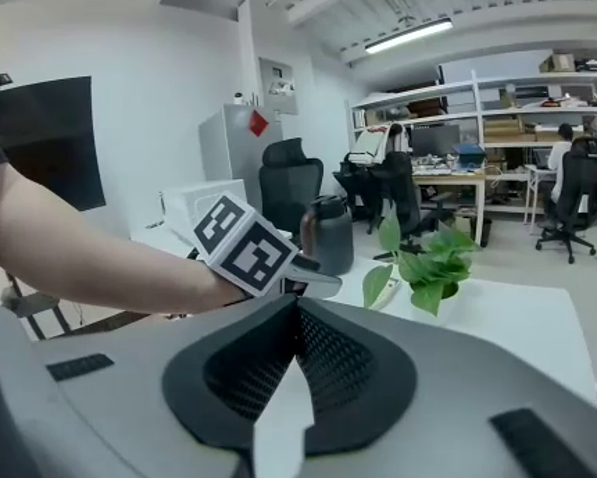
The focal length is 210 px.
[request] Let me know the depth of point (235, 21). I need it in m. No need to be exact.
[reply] About 1.4 m.
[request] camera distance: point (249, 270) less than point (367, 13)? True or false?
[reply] true
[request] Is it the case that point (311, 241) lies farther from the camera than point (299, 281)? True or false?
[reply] true
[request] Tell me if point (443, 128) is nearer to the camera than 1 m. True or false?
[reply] false
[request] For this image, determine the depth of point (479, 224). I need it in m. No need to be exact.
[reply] About 1.6 m from the camera.
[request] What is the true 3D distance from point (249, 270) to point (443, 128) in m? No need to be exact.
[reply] Just about 2.8 m.
